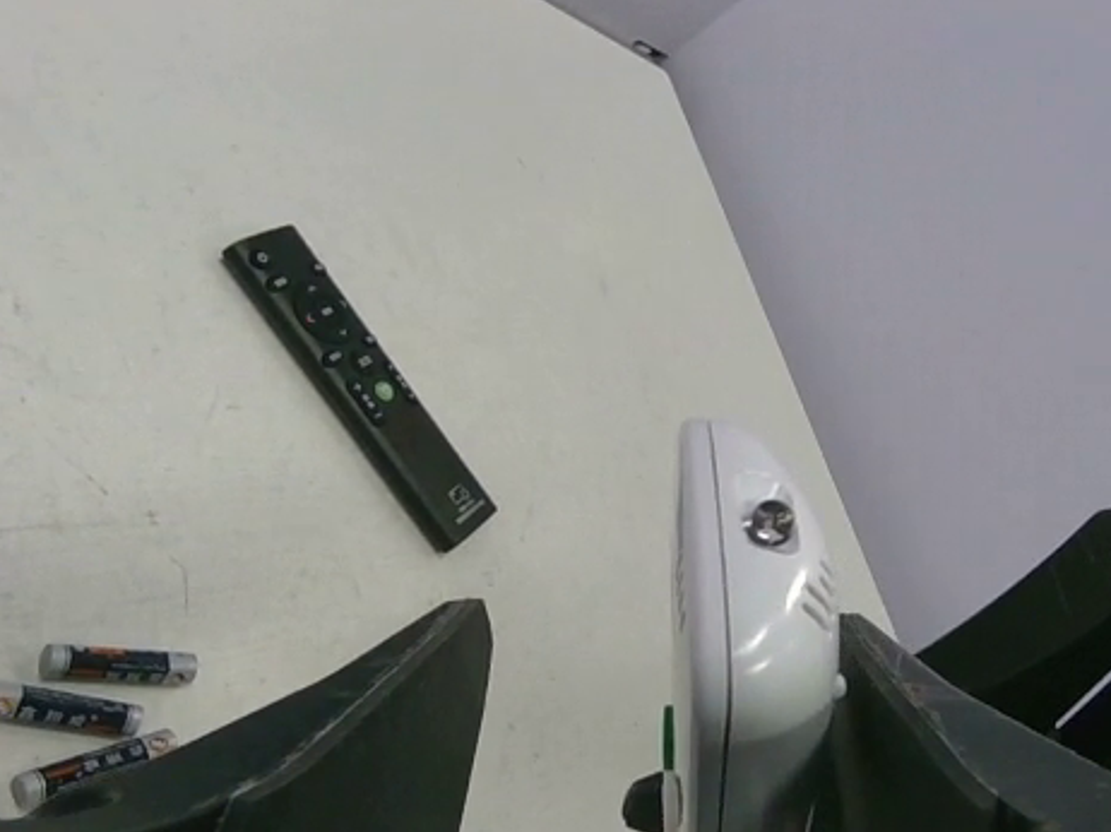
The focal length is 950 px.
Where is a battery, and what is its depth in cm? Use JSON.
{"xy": [90, 664], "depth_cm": 27.5}
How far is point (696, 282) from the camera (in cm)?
71.7
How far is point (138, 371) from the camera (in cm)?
33.1
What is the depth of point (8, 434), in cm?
28.9
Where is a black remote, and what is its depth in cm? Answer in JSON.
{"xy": [275, 268], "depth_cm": 38.2}
